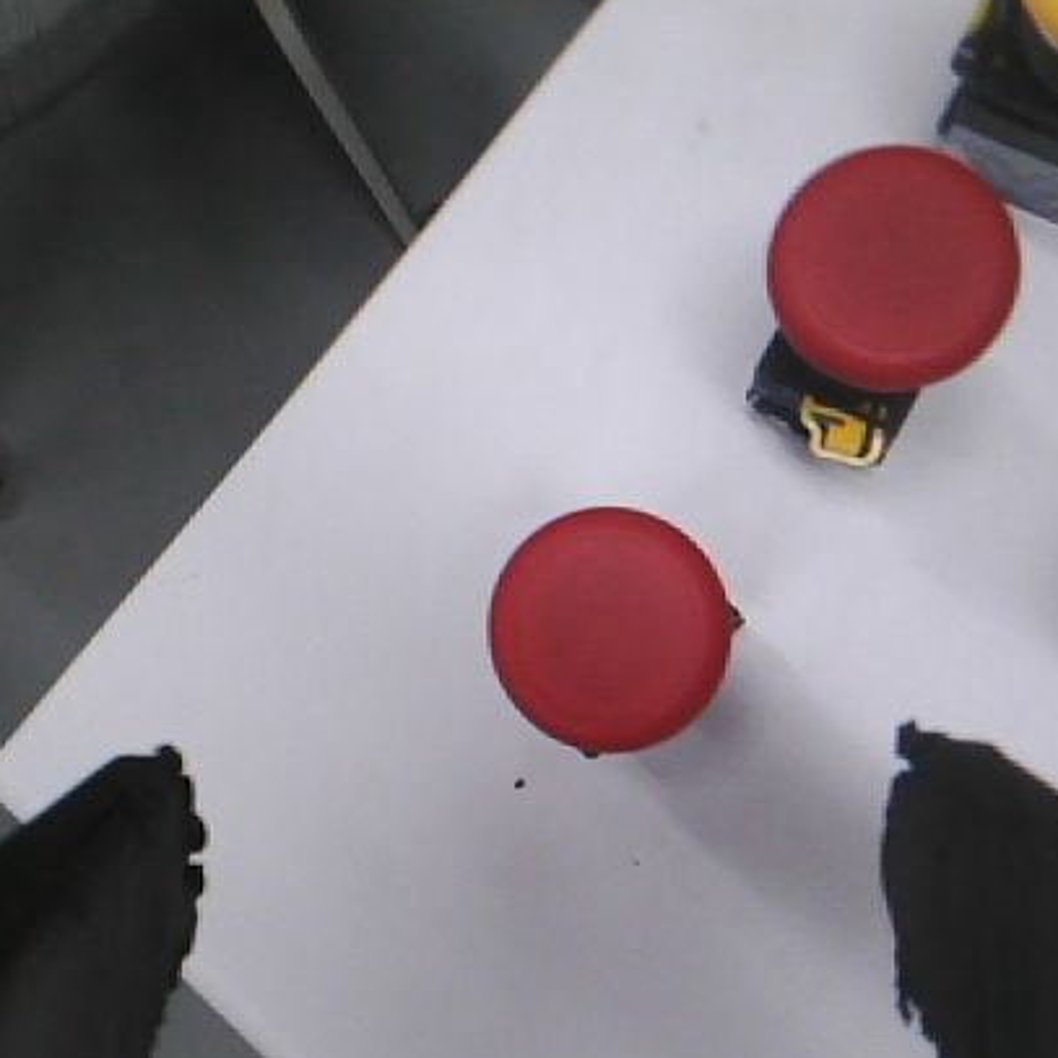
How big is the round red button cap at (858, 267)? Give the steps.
Real span ≈ 3.7 cm
Edges: (770, 267), (1017, 267)
Apparent span = 1017 - 770 = 247 px
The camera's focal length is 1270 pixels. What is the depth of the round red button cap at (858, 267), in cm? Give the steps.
Distance from the camera = focal length · real span / apparent span = 1270 · 3.7 / 247 = 19.0 cm
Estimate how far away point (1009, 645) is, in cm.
26.1
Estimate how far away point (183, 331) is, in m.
1.09
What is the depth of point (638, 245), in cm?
28.0
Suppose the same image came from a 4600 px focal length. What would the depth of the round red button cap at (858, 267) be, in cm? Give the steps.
Distance from the camera = focal length · real span / apparent span = 4600 · 3.7 / 247 = 68.9 cm
